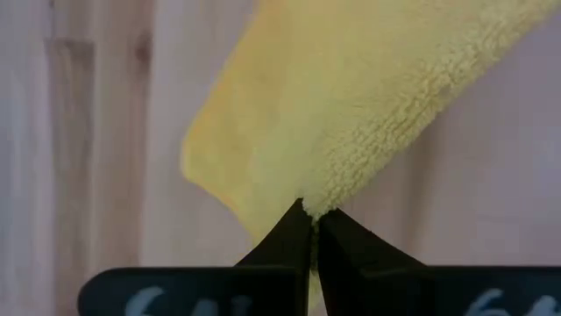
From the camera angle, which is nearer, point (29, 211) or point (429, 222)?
point (429, 222)

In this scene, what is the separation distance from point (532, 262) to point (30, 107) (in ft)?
1.163

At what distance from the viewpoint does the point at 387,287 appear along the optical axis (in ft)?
0.148

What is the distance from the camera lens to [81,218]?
0.690 feet

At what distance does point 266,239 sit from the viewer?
7.1cm

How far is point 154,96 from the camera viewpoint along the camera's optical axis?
0.192 m

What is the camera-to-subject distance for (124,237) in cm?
20.7

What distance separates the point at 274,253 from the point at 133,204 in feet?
0.574

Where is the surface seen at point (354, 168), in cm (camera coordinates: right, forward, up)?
(2.5, 10.0, -0.3)

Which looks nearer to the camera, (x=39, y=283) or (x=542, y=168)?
(x=542, y=168)

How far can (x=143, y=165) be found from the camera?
7.83 inches

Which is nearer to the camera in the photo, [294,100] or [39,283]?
[294,100]

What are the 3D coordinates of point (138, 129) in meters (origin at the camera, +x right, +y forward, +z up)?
(-0.100, 0.196, 0.022)

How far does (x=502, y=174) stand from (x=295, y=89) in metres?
0.134

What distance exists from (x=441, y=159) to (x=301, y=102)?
0.094m

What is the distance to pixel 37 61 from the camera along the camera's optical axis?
20.1 cm

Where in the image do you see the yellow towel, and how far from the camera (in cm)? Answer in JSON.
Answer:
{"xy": [317, 197], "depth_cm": 10.0}

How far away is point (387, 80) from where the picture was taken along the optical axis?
0.109 meters
